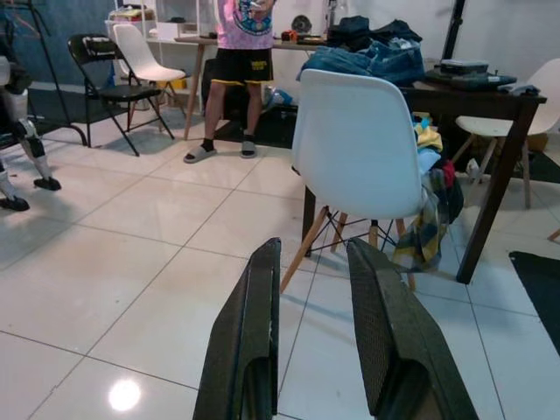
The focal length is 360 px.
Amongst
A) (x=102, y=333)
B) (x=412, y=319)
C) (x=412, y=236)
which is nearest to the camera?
(x=412, y=319)

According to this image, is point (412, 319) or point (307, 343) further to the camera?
point (307, 343)

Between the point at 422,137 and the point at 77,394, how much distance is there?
103.1 centimetres

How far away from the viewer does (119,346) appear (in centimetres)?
96.1

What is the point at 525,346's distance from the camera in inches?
39.78

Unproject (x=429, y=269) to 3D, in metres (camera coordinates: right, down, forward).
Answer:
(0.349, 0.148, 0.833)

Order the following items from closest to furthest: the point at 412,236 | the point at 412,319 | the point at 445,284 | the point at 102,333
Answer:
the point at 412,319 < the point at 412,236 < the point at 102,333 < the point at 445,284

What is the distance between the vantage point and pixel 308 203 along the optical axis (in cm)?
121.9

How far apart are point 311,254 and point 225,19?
1.283m

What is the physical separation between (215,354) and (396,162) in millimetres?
760

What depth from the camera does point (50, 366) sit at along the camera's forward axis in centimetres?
90.3

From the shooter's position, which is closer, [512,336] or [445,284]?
[512,336]

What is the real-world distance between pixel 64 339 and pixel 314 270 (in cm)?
77.7

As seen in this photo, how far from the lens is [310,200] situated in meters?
1.214

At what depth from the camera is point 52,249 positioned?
127.6cm

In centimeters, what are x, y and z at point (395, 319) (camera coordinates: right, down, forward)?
(2.3, 2.3, 7.1)

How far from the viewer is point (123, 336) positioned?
0.986 meters

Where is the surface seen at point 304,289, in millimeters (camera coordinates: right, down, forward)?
(80, 273, 1170)

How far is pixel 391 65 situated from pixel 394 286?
1.142m

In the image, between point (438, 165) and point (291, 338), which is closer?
point (438, 165)

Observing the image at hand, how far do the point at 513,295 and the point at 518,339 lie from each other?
7.44 inches

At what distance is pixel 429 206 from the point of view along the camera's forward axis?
815 millimetres

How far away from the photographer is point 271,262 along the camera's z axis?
0.089 meters
